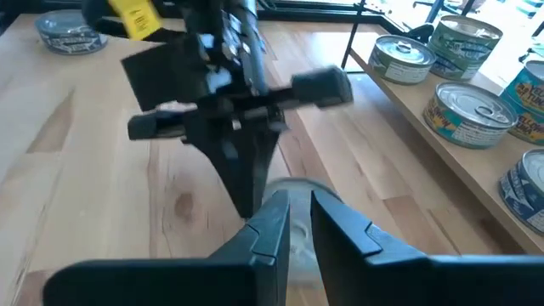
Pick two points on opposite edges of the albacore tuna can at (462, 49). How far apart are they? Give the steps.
Actual size ≈ 7.9 cm
Edges: (432, 34), (484, 60)
Apparent size = √((484 − 432)² + (60 − 34)²) = 58 px
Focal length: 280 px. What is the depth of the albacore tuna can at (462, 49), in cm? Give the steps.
Depth = focal length × actual size / apparent size = 280 × 7.9 / 58 = 38.1 cm
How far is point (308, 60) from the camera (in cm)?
48.9
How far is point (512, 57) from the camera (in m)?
2.815
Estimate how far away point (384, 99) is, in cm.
43.5
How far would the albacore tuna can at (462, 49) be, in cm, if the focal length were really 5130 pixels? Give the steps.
Depth = focal length × actual size / apparent size = 5130 × 7.9 / 58 = 698.7 cm
